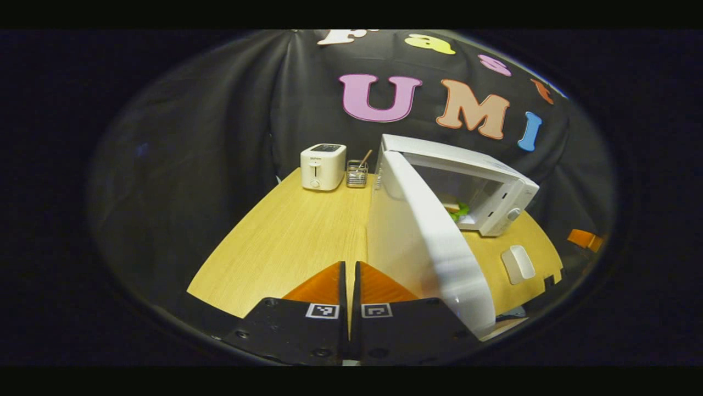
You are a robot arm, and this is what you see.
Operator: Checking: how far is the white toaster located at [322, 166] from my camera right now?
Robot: 0.533 m.
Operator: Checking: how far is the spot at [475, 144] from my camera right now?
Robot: 0.590 m.
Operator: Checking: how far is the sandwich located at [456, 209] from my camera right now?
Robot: 0.381 m.
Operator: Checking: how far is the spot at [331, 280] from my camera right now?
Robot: 0.108 m.
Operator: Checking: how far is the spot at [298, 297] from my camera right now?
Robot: 0.085 m.
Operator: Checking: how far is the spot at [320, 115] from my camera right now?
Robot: 0.644 m.
